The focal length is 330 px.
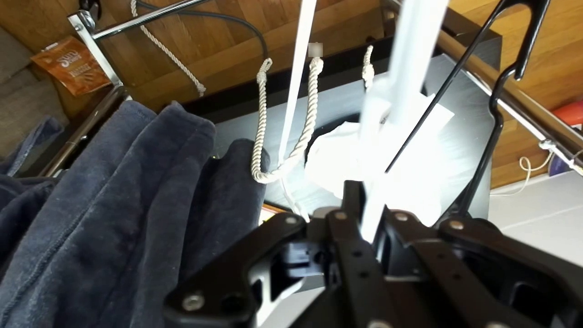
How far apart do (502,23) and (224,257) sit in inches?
45.24

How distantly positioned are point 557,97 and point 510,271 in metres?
1.335

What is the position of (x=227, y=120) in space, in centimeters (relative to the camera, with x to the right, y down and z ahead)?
(-11.7, -8.1, 59.9)

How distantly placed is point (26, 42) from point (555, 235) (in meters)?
1.742

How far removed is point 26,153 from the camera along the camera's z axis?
61.1cm

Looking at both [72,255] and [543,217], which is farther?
[543,217]

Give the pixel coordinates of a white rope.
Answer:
[312, 109]

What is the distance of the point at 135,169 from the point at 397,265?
33.1 cm

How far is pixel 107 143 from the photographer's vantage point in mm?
410

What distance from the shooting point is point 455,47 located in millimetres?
494

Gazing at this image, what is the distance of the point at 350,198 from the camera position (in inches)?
5.65

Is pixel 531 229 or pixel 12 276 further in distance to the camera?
pixel 531 229

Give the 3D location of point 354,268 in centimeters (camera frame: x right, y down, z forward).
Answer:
(1.6, 2.8, 9.0)

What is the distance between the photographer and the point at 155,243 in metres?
0.293

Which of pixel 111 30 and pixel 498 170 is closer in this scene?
pixel 111 30

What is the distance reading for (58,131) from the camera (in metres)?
0.713

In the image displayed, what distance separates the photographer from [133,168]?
0.367 m

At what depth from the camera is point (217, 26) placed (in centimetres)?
90.6
